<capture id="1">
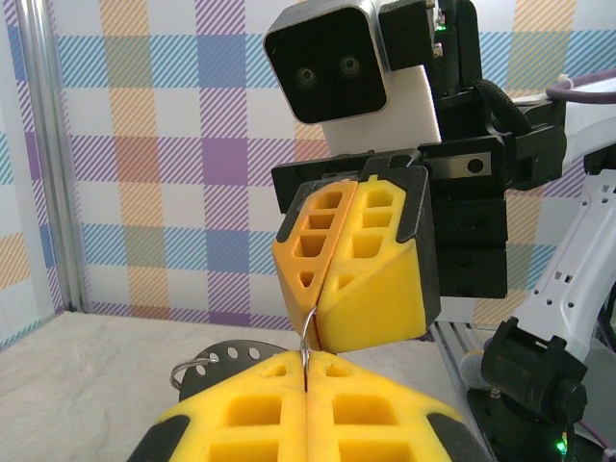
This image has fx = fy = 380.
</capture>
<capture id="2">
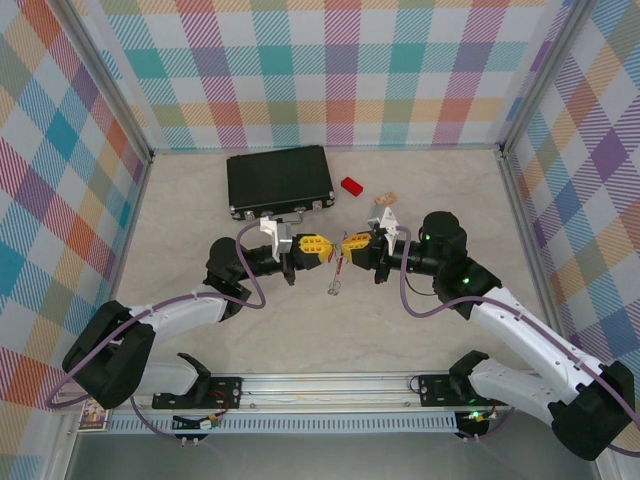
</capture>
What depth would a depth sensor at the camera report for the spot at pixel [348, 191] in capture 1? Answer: 141 mm.
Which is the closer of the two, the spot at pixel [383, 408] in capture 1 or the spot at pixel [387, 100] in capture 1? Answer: The spot at pixel [383, 408] in capture 1.
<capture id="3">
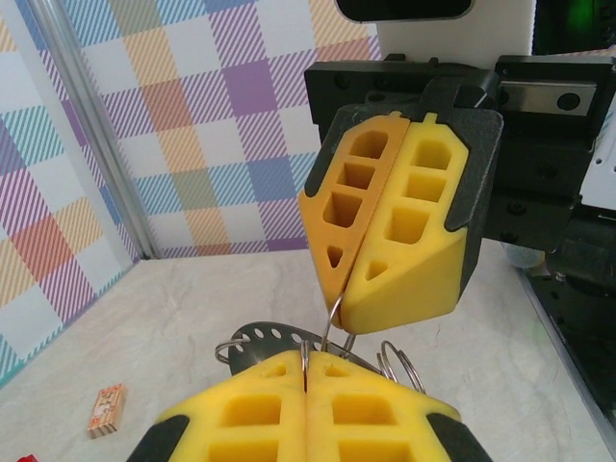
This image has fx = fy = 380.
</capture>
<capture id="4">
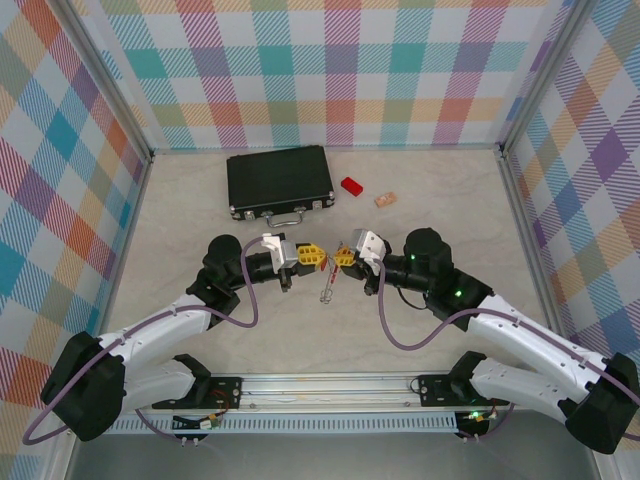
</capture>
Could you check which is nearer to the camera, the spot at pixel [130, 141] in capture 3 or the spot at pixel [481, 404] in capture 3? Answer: The spot at pixel [481, 404] in capture 3.
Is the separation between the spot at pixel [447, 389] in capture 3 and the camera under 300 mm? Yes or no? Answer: No.
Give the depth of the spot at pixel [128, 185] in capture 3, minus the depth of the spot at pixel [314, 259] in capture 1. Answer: 704 mm.
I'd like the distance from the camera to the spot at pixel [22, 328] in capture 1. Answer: 693 mm.
